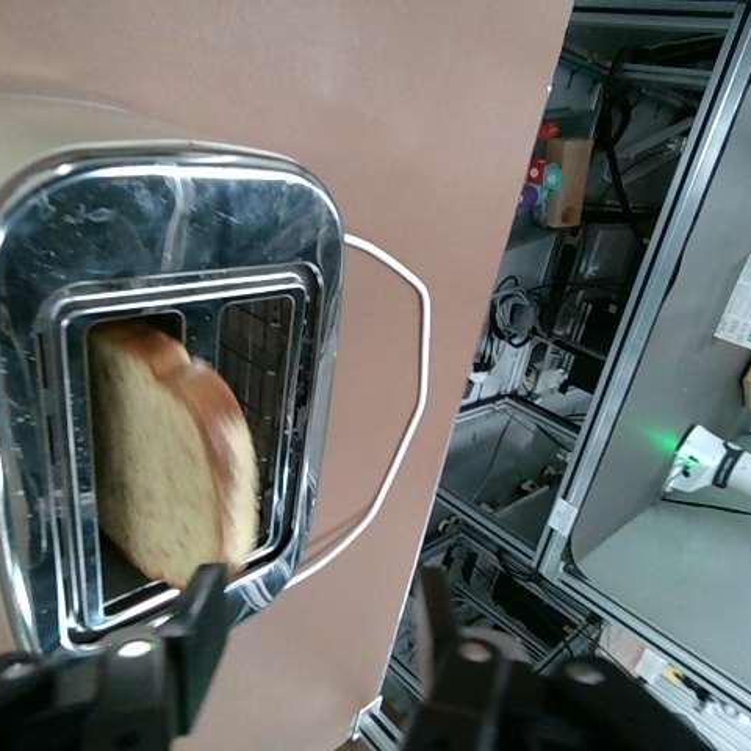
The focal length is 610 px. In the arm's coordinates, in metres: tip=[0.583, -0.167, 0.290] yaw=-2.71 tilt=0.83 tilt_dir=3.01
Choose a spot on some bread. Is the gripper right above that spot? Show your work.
Bread: pixel (176, 462)
Where the gripper would land: (216, 498)
Gap right in the picture ≈ -0.003 m
Gap up in the picture ≈ 0.006 m
Picture right, in the arm's axes = (cos(yaw), sin(yaw)) = (cos(-2.71), sin(-2.71)) = (-0.908, -0.418)
Picture up, in the arm's axes = (-sin(yaw), cos(yaw)) = (0.418, -0.908)
Move = gap right · picture right + gap up · picture up = -0.003 · (-0.908, -0.418) + 0.006 · (0.418, -0.908) = (0.005, -0.004) m
New position = tip + move = (0.583, -0.167) + (0.005, -0.004) = (0.588, -0.171) m
Distance to move = √(0.005² + (-0.004)²) = 0.006 m
Lined up (within 0.02 m)? 0.006 < 0.02, so yes
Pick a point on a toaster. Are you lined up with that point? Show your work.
Toaster: pixel (43, 218)
Where the gripper would land: (216, 498)
Gap right in the picture ≈ -0.015 m
Gap up in the picture ≈ 0.085 m
Picture right, in the arm's axes = (cos(yaw), sin(yaw)) = (cos(-2.71), sin(-2.71)) = (-0.908, -0.418)
Picture up, in the arm's axes = (-sin(yaw), cos(yaw)) = (0.418, -0.908)
Move = gap right · picture right + gap up · picture up = -0.015 · (-0.908, -0.418) + 0.085 · (0.418, -0.908) = (0.049, -0.071) m
New position = tip + move = (0.583, -0.167) + (0.049, -0.071) = (0.632, -0.238) m
Distance to move = √(0.049² + (-0.071)²) = 0.086 m
Lined up (within 0.02 m)? 0.086 ≥ 0.02, so no
